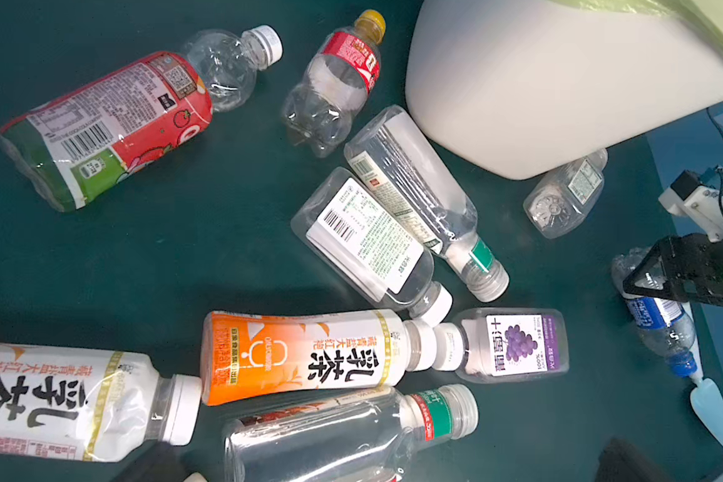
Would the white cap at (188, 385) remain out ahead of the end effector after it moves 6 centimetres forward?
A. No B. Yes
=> B
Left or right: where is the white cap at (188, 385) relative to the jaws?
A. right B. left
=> B
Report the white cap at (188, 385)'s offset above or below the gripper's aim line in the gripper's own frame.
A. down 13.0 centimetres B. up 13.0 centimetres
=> A
